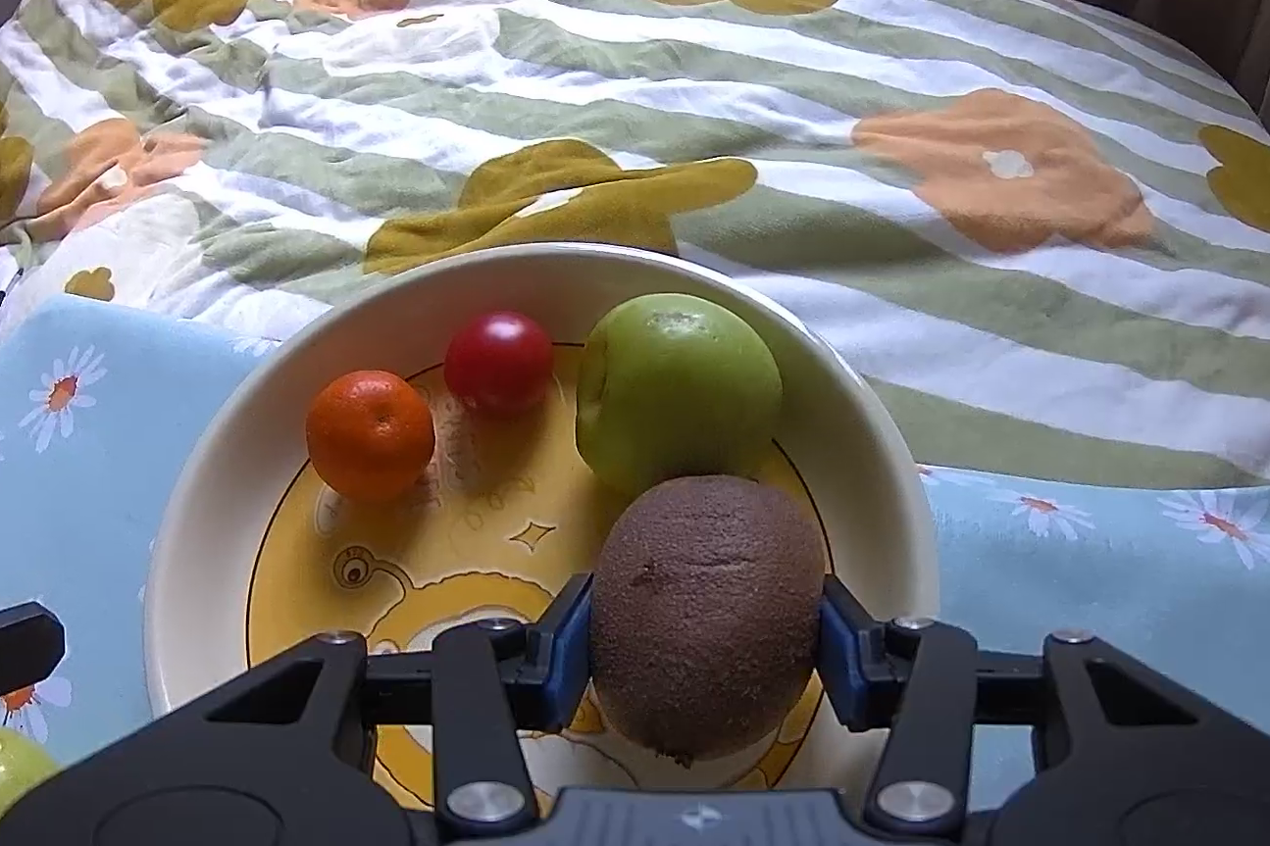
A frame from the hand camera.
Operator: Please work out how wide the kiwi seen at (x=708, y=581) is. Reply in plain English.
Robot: Somewhere near 4 centimetres.
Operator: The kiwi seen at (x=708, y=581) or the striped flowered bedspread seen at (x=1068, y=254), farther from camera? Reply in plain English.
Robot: I think the striped flowered bedspread.
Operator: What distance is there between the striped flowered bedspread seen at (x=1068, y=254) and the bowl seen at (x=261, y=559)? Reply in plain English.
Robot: Around 58 centimetres, point to point.
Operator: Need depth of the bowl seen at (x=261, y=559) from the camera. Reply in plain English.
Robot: Approximately 18 centimetres.
